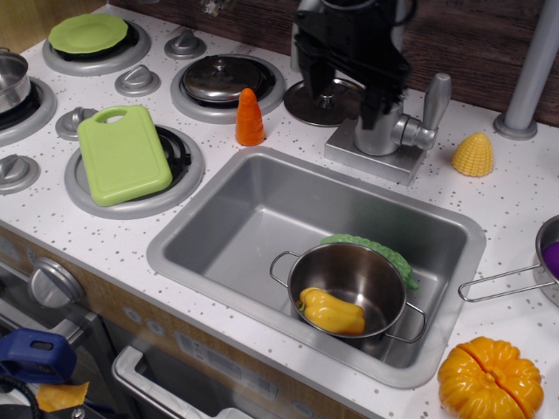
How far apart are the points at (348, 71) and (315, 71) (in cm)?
3.3
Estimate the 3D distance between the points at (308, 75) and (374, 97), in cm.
6.7
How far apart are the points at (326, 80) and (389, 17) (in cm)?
8.2
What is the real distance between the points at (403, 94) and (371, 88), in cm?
2.4
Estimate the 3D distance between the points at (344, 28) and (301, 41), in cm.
5.5
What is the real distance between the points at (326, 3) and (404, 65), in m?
0.068
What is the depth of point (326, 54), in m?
0.400
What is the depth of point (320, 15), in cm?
39.4
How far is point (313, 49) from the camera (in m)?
0.401
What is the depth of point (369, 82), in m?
0.378
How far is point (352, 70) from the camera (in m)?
0.390
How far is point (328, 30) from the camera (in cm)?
36.8
